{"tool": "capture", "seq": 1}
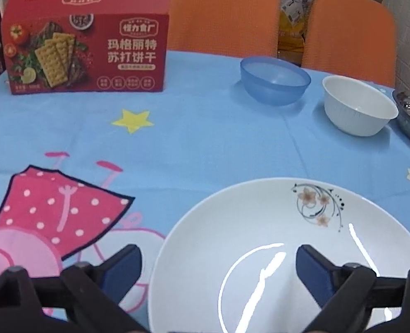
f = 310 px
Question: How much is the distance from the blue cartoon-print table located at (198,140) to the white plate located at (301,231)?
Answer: 6.6 inches

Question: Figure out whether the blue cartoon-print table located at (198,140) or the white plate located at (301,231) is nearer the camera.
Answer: the white plate

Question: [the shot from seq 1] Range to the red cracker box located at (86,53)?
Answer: 13.9 inches

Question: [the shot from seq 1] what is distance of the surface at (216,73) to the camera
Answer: 18.4 inches

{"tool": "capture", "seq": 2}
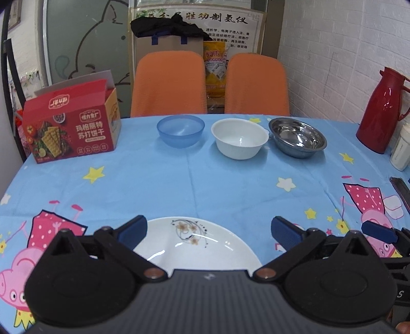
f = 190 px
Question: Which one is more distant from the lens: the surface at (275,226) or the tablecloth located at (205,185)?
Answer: the tablecloth located at (205,185)

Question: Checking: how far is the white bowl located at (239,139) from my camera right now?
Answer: 16.5 inches

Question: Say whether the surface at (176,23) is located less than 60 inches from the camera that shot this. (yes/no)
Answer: yes

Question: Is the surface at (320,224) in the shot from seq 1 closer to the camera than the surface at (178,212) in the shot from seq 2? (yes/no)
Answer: yes

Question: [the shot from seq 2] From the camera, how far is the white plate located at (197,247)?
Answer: 7.9 inches

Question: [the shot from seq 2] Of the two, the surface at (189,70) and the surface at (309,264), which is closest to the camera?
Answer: the surface at (309,264)

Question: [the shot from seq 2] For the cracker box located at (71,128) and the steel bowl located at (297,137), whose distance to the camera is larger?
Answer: the steel bowl

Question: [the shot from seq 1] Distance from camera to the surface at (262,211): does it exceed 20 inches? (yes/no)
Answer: no

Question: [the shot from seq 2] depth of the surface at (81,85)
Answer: 11.6 inches

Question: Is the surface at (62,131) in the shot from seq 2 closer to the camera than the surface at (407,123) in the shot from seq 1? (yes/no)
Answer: yes

